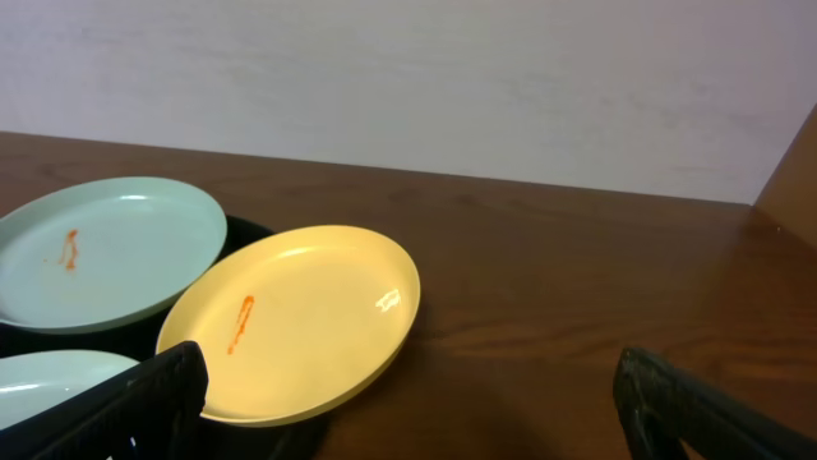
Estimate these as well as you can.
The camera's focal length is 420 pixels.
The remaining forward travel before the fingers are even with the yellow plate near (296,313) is 0.193 m.
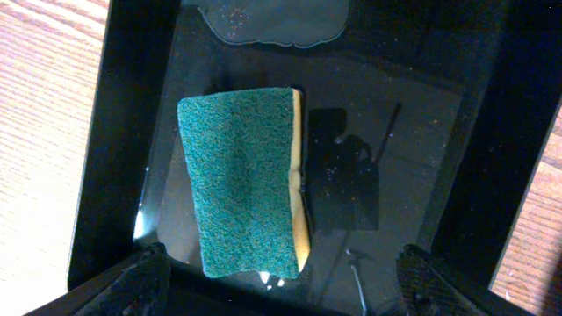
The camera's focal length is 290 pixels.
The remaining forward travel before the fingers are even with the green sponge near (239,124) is 0.056 m.
